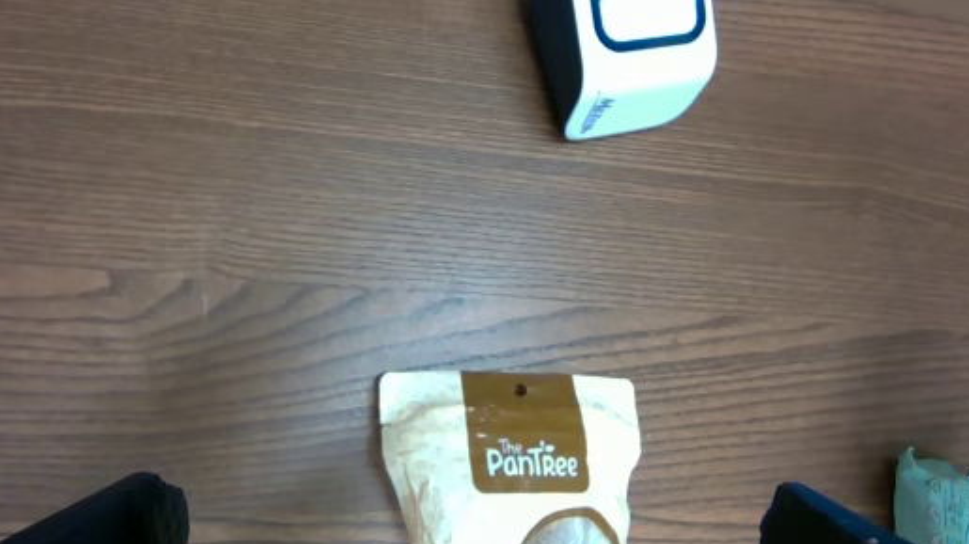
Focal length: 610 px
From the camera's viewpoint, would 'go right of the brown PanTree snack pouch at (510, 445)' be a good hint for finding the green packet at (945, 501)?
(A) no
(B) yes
B
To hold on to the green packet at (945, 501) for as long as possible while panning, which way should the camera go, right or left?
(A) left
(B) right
B
